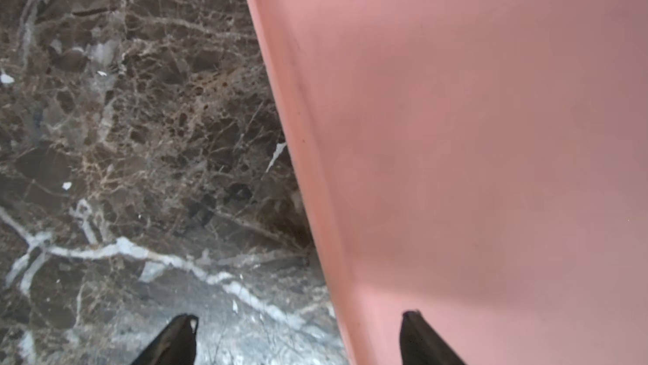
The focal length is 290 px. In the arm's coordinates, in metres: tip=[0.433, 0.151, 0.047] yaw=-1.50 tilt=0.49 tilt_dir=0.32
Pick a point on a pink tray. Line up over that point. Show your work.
Pink tray: at (513, 129)
Where the gripper would land: (302, 288)
Gap right in the image ≈ 0.083 m
Gap up in the image ≈ 0.062 m
Image right, in the arm's axes = (cos(yaw), sin(yaw)) = (cos(-1.50), sin(-1.50)) = (0.071, -0.997)
Image up, in the arm's axes = (-sin(yaw), cos(yaw)) = (0.997, 0.071)
Move = gap right * image right + gap up * image up = 0.083 * (0.071, -0.997) + 0.062 * (0.997, 0.071) = (0.068, -0.078) m
Target = tip + move = (0.433, 0.151) + (0.068, -0.078) = (0.501, 0.073) m
Length of the move = sqrt(0.068^2 + (-0.078)^2) = 0.103 m
Already lined up (within 0.02 m)? 0.103 >= 0.02, so no
